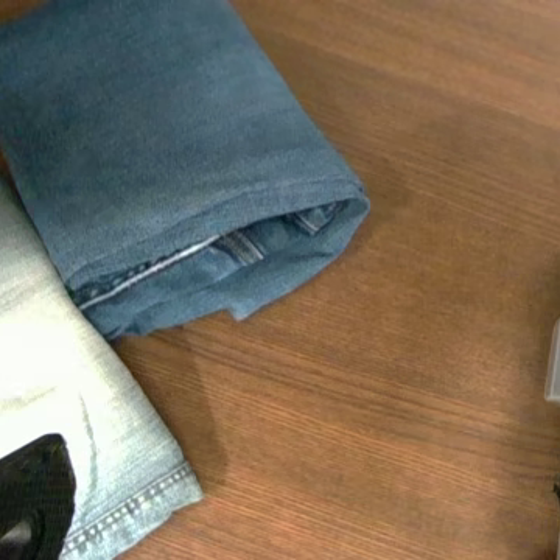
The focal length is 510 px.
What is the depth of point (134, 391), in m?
0.288
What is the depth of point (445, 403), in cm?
33.0
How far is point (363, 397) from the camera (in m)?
0.326
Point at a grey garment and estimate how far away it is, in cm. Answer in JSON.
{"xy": [190, 189], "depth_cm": 29.5}
